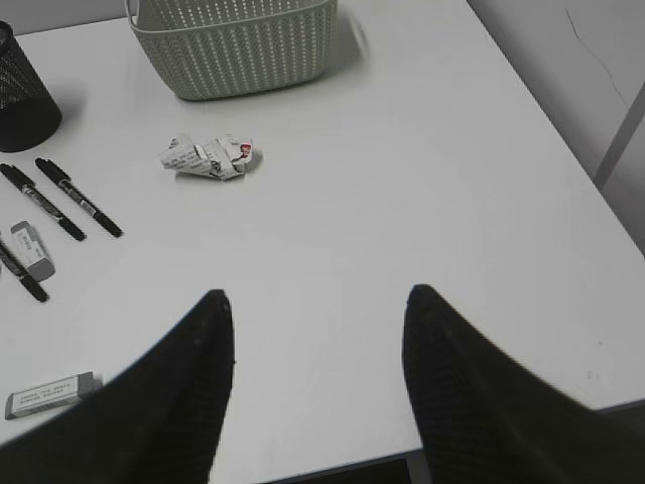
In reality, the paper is 3.2 cm wide.
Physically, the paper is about 7.7 cm in length.
